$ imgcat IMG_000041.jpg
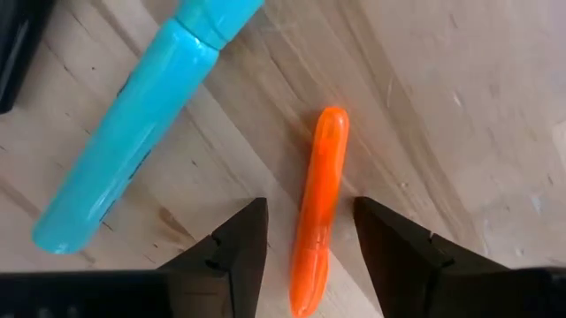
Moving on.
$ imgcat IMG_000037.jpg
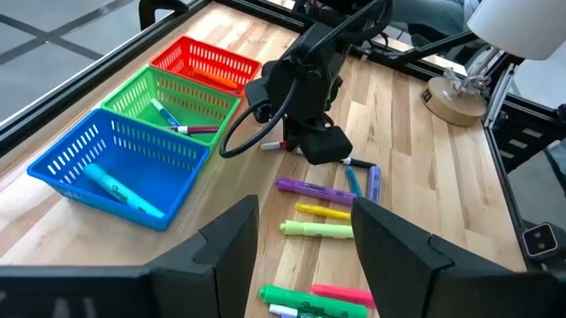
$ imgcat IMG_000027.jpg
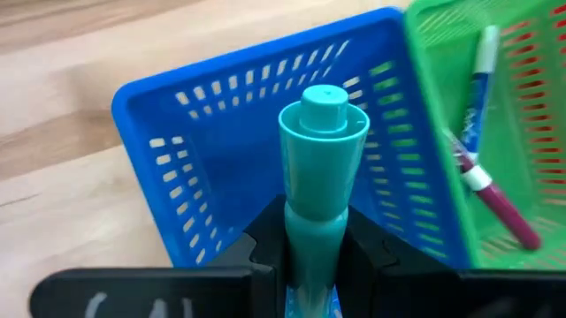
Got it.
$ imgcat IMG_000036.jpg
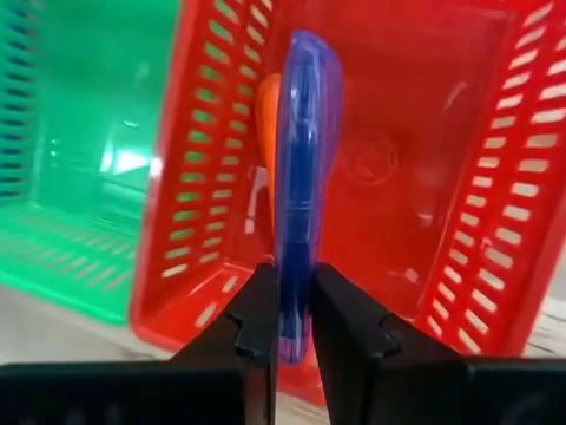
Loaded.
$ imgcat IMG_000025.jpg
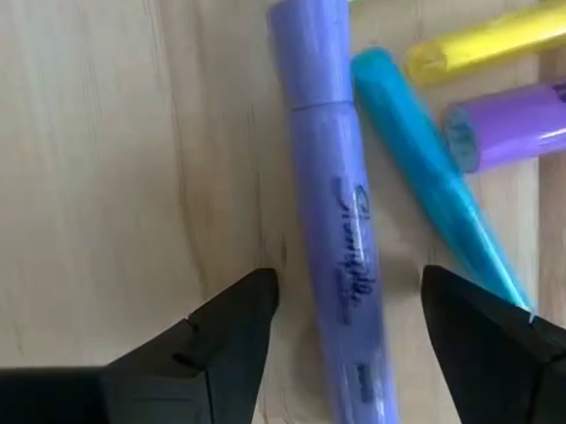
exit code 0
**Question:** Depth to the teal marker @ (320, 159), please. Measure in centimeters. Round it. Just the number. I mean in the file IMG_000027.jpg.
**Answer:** 6

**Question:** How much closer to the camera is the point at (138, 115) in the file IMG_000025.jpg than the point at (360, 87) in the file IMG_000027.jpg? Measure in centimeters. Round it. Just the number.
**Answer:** 5

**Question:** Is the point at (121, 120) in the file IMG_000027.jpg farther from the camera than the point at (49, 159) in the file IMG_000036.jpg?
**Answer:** no

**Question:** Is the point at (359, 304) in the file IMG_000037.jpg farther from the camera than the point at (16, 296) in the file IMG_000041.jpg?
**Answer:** yes

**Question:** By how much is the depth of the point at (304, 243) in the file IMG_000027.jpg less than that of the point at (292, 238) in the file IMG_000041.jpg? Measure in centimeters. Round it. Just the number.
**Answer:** 4

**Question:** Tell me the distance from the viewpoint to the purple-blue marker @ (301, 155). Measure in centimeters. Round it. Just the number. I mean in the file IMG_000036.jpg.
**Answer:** 9

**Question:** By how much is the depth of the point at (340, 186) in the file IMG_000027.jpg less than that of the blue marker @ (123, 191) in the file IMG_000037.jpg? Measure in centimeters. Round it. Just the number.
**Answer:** 27

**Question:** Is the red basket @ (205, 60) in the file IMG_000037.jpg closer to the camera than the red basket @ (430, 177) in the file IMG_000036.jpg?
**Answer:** no

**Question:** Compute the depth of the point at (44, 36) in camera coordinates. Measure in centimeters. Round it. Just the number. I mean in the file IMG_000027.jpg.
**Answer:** 14

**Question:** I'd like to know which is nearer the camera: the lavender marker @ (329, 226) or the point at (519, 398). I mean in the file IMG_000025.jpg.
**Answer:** point at (519, 398)

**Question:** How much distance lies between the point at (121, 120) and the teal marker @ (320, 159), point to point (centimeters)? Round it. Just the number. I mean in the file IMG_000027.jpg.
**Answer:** 7

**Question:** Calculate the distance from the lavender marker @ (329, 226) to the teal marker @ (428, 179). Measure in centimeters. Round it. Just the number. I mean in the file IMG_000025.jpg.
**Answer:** 3

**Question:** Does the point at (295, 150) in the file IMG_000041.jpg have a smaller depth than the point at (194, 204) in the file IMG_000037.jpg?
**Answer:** yes

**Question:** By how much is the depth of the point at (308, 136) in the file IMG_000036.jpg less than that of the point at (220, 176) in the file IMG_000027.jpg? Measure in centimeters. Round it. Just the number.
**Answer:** 6

